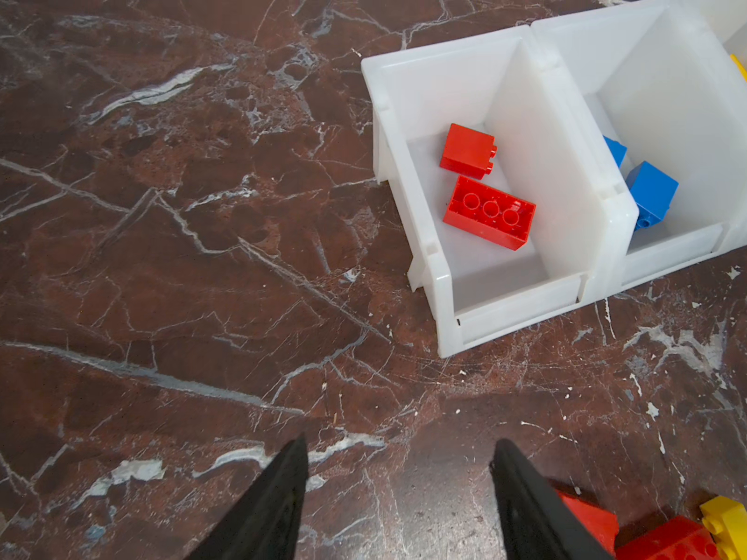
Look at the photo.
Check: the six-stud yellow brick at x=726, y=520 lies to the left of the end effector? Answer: No.
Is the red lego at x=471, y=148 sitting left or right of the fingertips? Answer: Right, as far as I can tell.
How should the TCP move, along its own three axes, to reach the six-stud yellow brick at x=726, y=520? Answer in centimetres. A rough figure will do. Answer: Shift 22 centimetres right, 14 centimetres down and 6 centimetres forward.
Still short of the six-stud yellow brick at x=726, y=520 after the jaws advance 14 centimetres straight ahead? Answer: No.
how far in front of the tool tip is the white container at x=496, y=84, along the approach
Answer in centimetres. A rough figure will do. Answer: Around 22 centimetres to go.
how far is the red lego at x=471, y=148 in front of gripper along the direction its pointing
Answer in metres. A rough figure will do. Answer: Still 0.22 metres.
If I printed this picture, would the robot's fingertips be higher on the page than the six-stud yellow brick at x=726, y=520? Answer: Yes.
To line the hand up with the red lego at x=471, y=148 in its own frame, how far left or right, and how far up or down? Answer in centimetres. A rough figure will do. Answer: To center the red lego at x=471, y=148 on the tool axis, the gripper moves 6 centimetres right and 6 centimetres up.
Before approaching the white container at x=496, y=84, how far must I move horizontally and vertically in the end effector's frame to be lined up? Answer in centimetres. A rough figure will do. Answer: Aligning the claw with the white container at x=496, y=84 in the gripper's frame takes 8 centimetres right and 10 centimetres up.
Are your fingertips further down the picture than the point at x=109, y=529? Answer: No.
